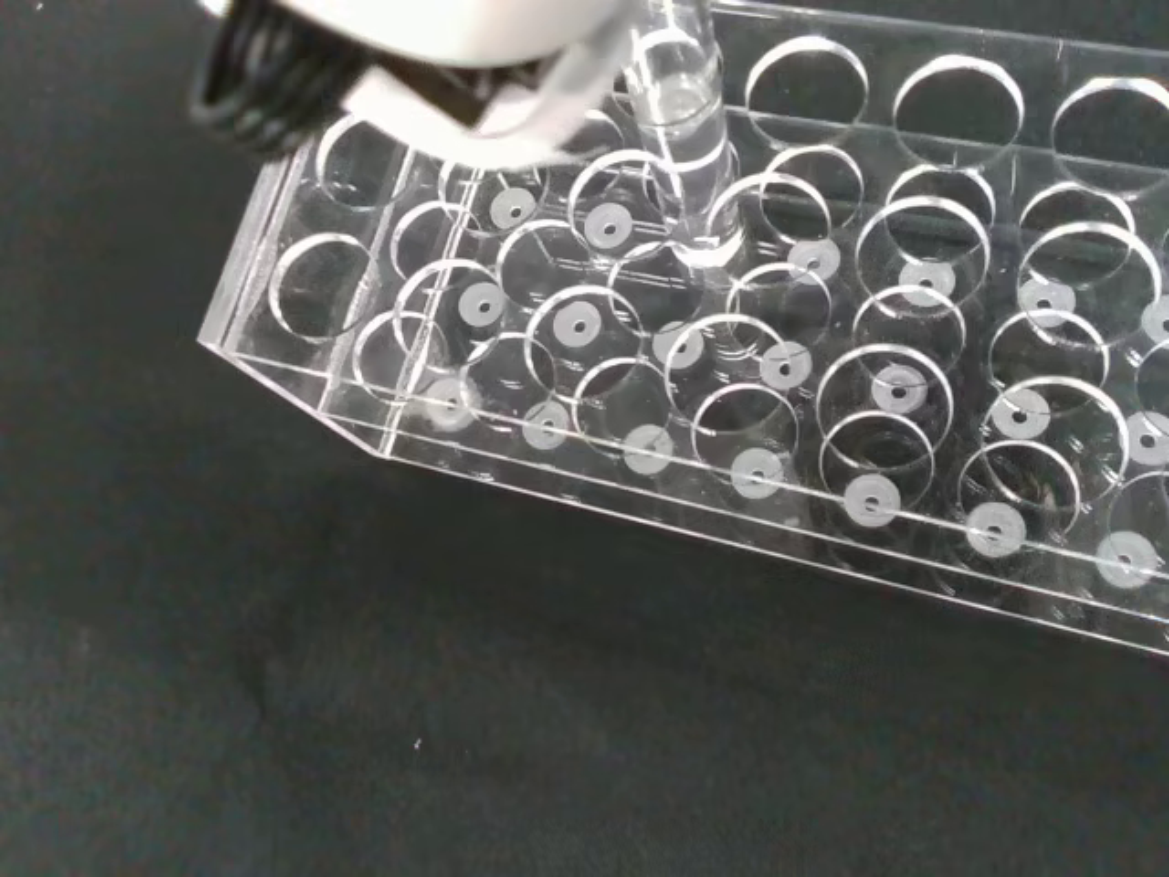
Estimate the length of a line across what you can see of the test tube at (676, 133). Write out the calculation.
True size ≈ 1.6 cm
Opposite edges: (642, 138), (726, 126)
Size in the image = √((726 - 642)² + (138 - 126)²) = 85 px
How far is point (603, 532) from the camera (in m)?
0.241
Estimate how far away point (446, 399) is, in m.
0.255
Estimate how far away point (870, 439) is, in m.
0.232
